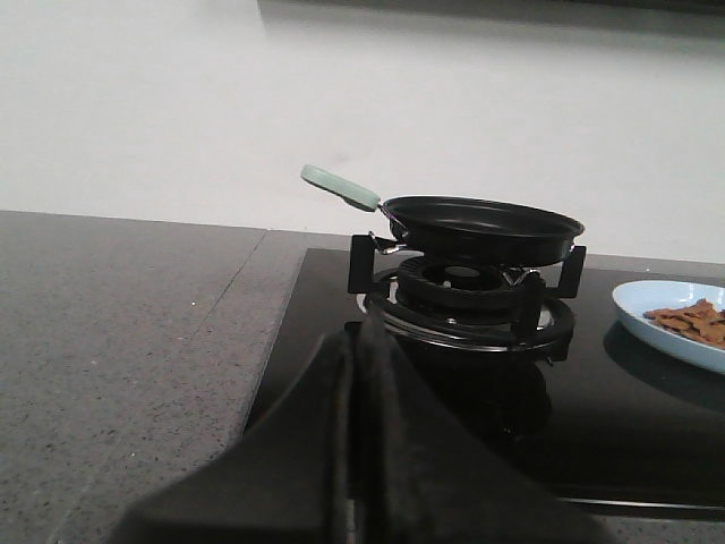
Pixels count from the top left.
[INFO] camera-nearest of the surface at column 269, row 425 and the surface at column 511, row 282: The surface at column 269, row 425
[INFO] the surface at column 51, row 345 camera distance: 37.9 centimeters
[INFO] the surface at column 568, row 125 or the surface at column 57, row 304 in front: The surface at column 57, row 304
